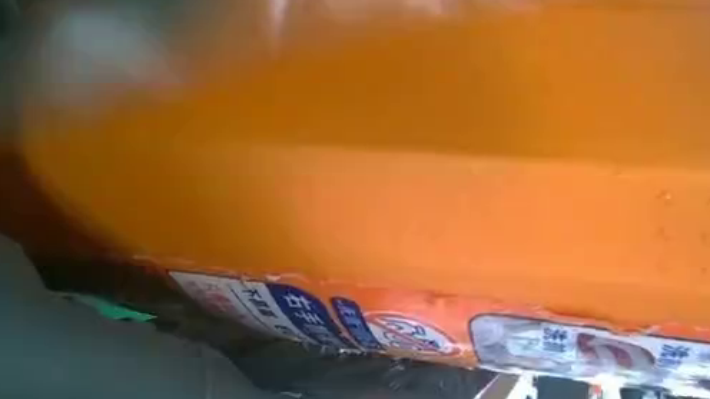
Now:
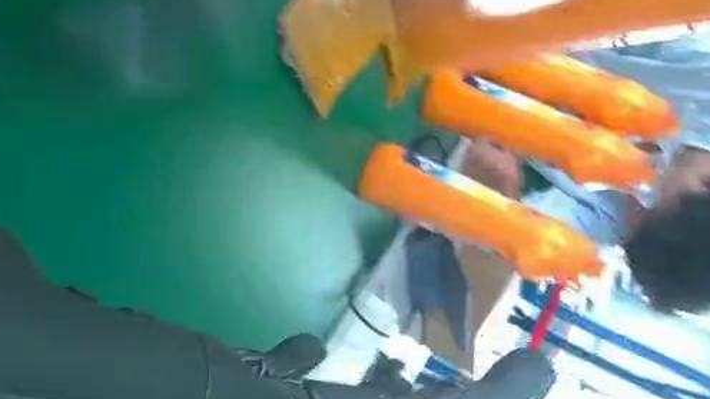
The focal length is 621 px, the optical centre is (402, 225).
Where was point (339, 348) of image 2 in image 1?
out of view
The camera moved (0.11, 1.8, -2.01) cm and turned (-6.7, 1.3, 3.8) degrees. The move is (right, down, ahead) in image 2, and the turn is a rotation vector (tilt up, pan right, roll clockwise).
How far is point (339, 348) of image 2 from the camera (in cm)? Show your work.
In image 1: out of view, so can't triangulate
Estimated depth ≈ 83.8 cm
